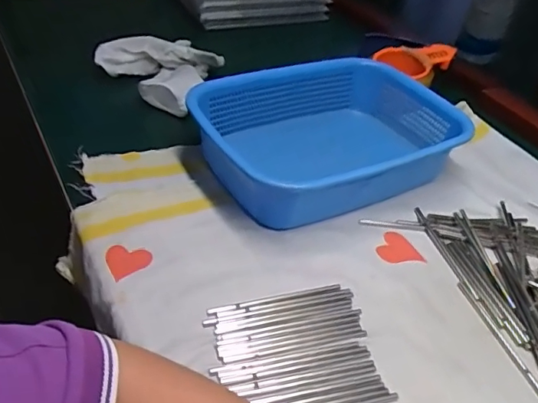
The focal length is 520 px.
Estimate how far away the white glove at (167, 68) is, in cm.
71.3
